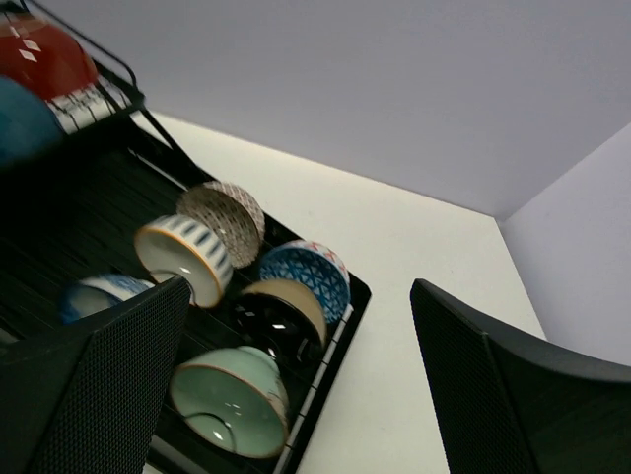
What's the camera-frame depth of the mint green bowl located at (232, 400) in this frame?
38.3 centimeters
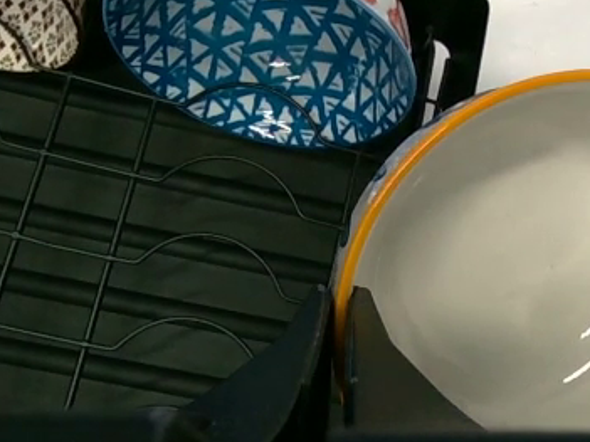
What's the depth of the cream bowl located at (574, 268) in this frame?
18.4 centimeters
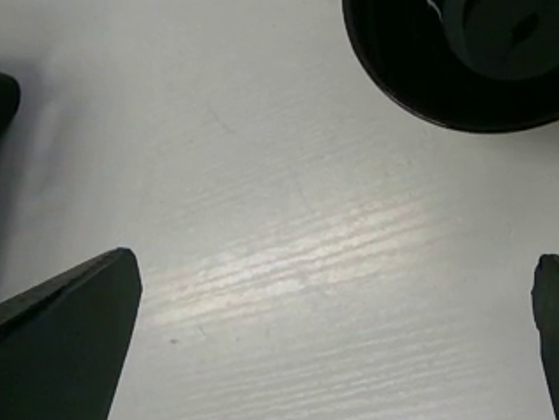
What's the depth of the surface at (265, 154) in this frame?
32.4 centimeters
